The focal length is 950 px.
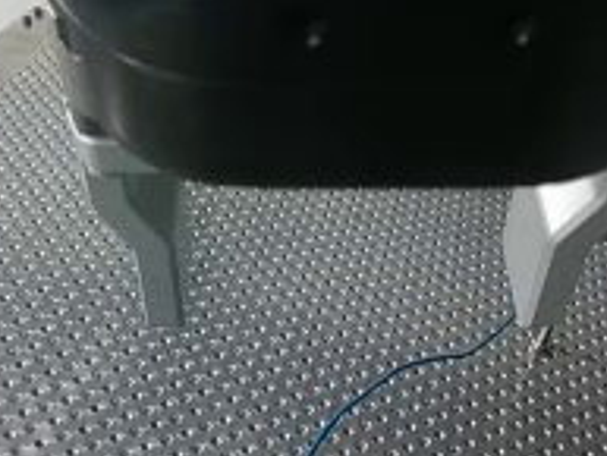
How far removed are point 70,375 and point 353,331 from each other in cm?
21.4

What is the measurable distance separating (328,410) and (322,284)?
0.143 metres

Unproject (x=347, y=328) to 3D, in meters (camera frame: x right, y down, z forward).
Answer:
(0.033, 0.076, 0.717)

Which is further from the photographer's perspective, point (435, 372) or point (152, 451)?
point (435, 372)

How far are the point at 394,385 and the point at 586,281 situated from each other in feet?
0.816

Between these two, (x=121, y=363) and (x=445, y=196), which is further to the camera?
(x=445, y=196)

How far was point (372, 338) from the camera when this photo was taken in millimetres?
713

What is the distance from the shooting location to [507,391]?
2.259 feet

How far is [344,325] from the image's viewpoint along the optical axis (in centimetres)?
71.9

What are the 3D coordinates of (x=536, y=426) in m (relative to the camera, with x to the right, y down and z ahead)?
(0.161, 0.138, 0.663)

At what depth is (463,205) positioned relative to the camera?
0.905 m

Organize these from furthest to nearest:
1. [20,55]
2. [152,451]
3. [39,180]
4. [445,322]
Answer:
[20,55], [39,180], [445,322], [152,451]

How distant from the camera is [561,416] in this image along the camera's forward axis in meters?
0.676

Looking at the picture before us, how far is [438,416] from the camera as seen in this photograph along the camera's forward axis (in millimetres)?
652

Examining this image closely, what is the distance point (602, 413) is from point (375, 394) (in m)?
0.166

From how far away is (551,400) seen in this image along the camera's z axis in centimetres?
68.8

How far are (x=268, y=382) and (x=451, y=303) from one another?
0.189 meters

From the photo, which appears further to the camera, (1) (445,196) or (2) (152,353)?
(1) (445,196)

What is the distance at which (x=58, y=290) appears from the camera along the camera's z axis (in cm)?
69.4

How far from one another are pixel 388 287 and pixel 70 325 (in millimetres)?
256

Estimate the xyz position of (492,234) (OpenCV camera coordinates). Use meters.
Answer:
(0.170, 0.006, 0.869)

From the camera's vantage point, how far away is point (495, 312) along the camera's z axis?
0.769 metres

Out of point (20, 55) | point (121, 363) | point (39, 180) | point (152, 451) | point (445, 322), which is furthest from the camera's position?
point (20, 55)
